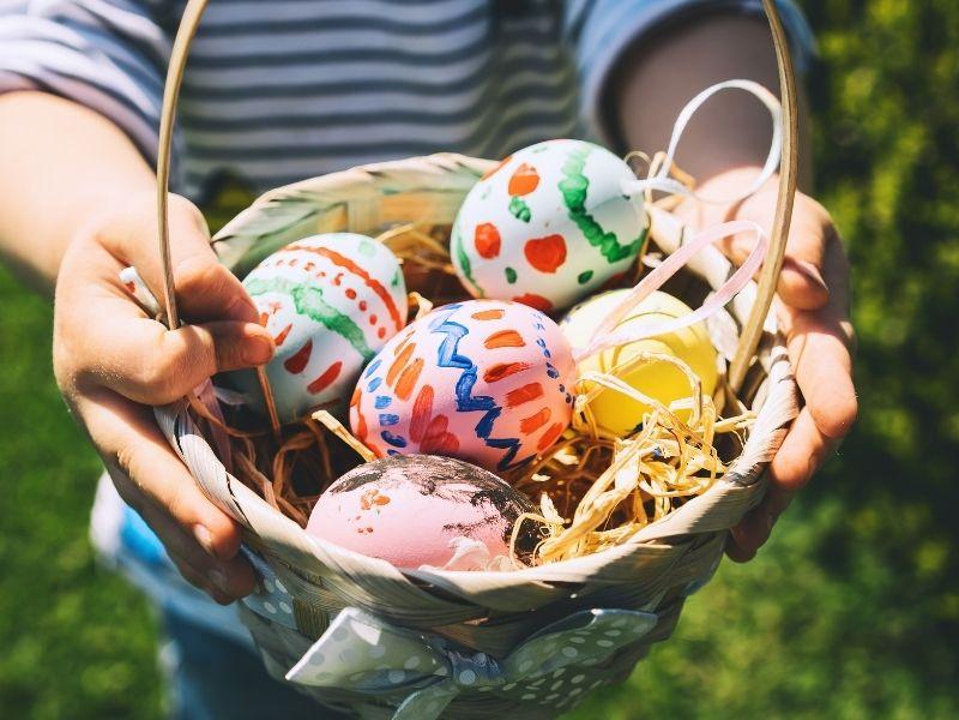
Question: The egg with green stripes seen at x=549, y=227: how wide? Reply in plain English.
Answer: 45 mm, roughly.

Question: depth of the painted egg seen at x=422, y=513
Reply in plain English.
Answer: I'd estimate 392 mm.

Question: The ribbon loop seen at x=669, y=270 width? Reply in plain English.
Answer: The ribbon loop seen at x=669, y=270: about 18 mm.

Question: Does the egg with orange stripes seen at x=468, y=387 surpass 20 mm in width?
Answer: Yes

